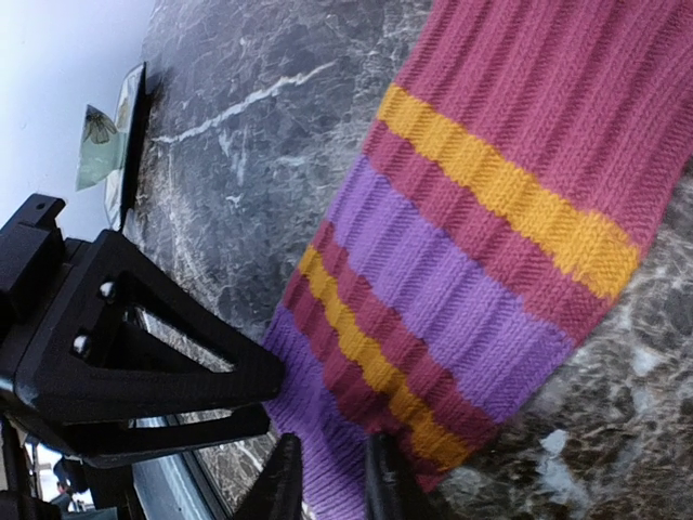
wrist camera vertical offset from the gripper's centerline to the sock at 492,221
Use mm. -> Around 65 millimetres up, I think.
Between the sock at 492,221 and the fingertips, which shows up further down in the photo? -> In the photo, the fingertips appear further down.
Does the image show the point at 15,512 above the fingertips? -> No.
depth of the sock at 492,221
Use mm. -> The sock at 492,221 sits about 68 millimetres away.
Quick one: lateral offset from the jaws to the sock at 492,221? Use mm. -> For the sock at 492,221: 30 millimetres right.
